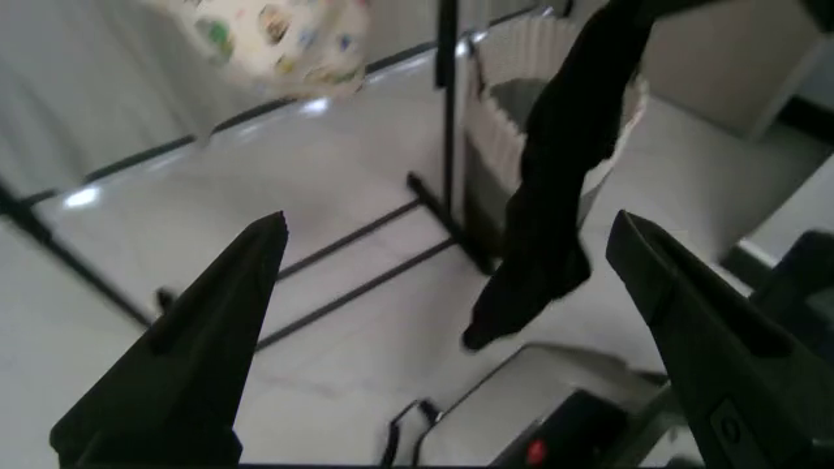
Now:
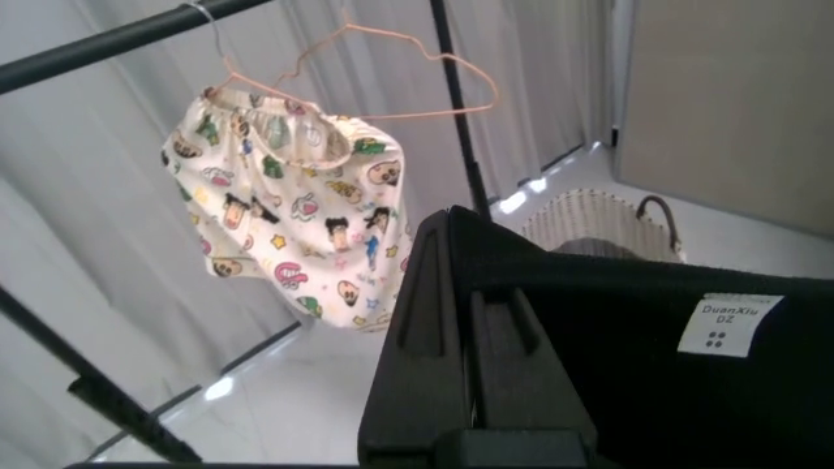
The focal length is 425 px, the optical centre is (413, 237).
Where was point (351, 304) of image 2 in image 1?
[276, 40]
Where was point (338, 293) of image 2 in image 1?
[258, 26]
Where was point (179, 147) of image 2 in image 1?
out of view
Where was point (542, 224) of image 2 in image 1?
[498, 51]
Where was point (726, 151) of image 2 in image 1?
[675, 31]
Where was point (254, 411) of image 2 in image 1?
[130, 224]
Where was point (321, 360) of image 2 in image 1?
[216, 180]
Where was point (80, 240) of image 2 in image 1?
out of view
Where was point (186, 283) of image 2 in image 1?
[30, 46]
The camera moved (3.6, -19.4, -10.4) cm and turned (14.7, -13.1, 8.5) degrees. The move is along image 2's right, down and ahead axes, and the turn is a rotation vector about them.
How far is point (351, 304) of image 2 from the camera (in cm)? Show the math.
Same point in image 1: (276, 40)
Lens distortion: small
With the camera's turn undone = (276, 40) rotated by (-14.7, 13.1, -8.5) degrees = (367, 179)
Parallax in y = 179 - 304 = -125 px
Pixels from centre = 179 - 237 = -58 px
Depth = (focal length * move down - pixels from centre * move ahead) / parallax = (425 * (-19.4) - (-58) * (-10.4)) / (-125) = (-8245 - 603.2) / (-125) = -8848.2 / (-125) = 70.8 cm
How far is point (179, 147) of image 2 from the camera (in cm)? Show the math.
Same point in image 1: out of view, so can't triangulate
Estimated depth: about 63.9 cm
